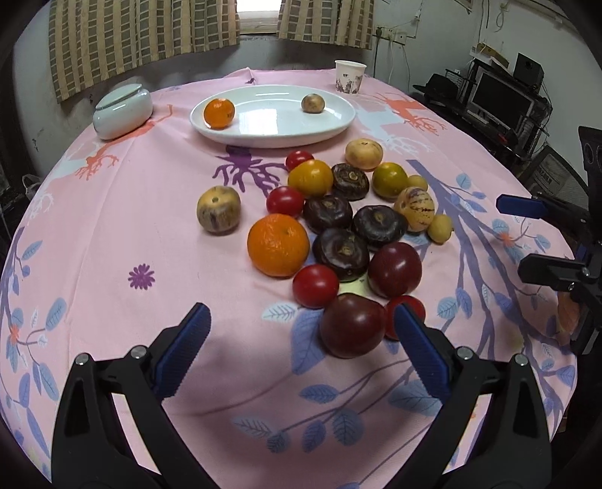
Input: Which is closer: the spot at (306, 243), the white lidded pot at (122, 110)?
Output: the spot at (306, 243)
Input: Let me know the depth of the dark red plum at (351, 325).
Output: 116 mm
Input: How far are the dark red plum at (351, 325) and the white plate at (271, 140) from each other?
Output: 208 mm
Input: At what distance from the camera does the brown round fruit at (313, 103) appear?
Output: 337 mm
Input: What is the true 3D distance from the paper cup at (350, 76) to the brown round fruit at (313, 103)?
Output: 172 mm
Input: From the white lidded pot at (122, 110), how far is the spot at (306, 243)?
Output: 427 mm
